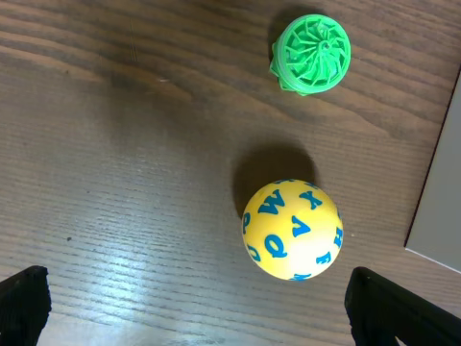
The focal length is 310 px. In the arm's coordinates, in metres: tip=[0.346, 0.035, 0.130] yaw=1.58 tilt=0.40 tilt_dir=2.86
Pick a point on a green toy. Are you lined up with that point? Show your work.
Green toy: pixel (311, 48)
Where the gripper would land: (170, 205)
Gap right in the image ≈ 0.092 m
Gap up in the image ≈ 0.109 m
Image right, in the arm's axes = (cos(yaw), sin(yaw)) = (cos(1.58), sin(1.58)) = (-0.009, 1.000)
Image up, in the arm's axes = (-sin(yaw), cos(yaw)) = (-1.000, -0.009)
Move = gap right · image right + gap up · image up = 0.092 · (-0.009, 1.000) + 0.109 · (-1.000, -0.009) = (-0.110, 0.091) m
Target = tip + move = (0.346, 0.035) + (-0.110, 0.091) = (0.236, 0.126) m
Length of the move = √((-0.110)² + 0.091²) = 0.143 m
Lined up (within 0.02 m)? 0.143 ≥ 0.02, so no
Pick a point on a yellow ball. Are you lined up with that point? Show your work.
Yellow ball: pixel (292, 224)
Where the gripper would land: (170, 205)
Gap right in the image ≈ 0.068 m
Gap up in the image ≈ -0.002 m
Image right, in the arm's axes = (cos(yaw), sin(yaw)) = (cos(1.58), sin(1.58)) = (-0.009, 1.000)
Image up, in the arm's axes = (-sin(yaw), cos(yaw)) = (-1.000, -0.009)
Move = gap right · image right + gap up · image up = 0.068 · (-0.009, 1.000) + (-0.002) · (-1.000, -0.009) = (0.001, 0.068) m
Target = tip + move = (0.346, 0.035) + (0.001, 0.068) = (0.347, 0.103) m
Length of the move = √(0.001² + 0.068²) = 0.068 m
Lined up (within 0.02 m)? 0.068 ≥ 0.02, so no
